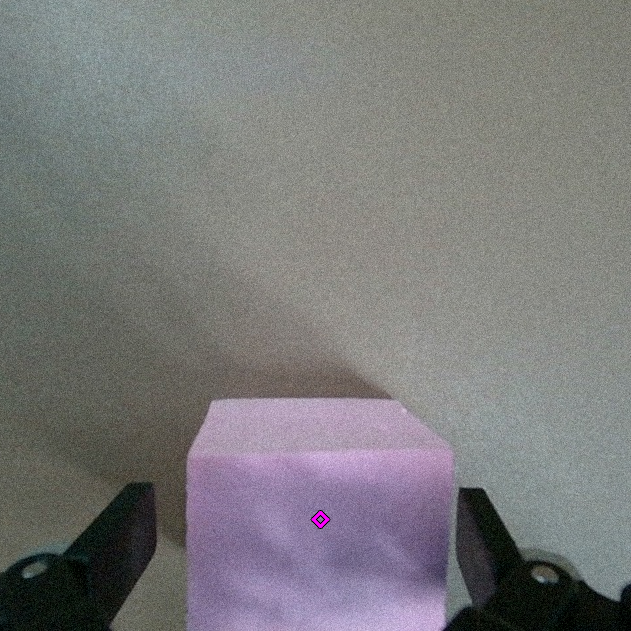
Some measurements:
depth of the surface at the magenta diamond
115 mm
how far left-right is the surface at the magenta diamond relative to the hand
right by 6 mm
